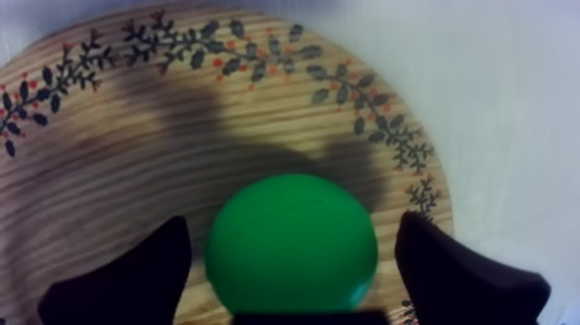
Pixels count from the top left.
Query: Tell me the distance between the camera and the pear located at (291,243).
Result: Roughly 107 millimeters from the viewpoint.
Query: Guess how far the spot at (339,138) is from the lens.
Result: Estimated at 164 millimeters.
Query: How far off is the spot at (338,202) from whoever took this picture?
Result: 117 millimeters or so.
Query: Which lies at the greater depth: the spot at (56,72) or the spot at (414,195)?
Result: The spot at (414,195) is deeper.
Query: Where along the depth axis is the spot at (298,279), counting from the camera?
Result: Somewhere near 105 millimeters.
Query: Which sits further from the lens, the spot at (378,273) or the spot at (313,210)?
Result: My answer is the spot at (378,273).
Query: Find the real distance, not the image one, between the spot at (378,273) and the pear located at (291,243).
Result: About 113 millimeters.
